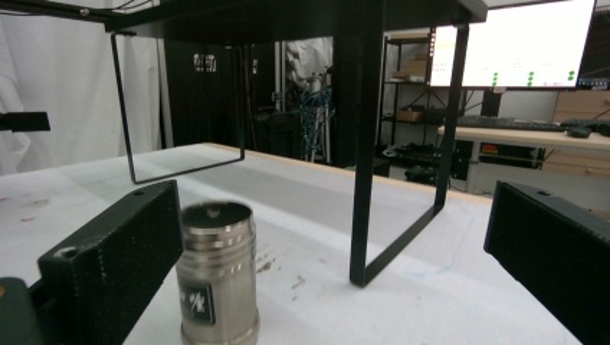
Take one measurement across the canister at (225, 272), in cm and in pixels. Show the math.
True size ≈ 3.7 cm
Edges: (177, 274), (255, 272)
Apparent size = sqrt((255 - 177)^2 + (274 - 272)^2) = 78 px
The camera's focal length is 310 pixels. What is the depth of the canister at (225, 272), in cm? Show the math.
Distance from the camera = focal length * true size / apparent size = 310 * 3.7 / 78 = 14.7 cm
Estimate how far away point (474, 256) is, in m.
0.268
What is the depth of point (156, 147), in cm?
191.0
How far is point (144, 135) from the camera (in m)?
1.844
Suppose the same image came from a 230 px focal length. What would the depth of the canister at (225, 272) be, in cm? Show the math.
Distance from the camera = focal length * true size / apparent size = 230 * 3.7 / 78 = 10.9 cm
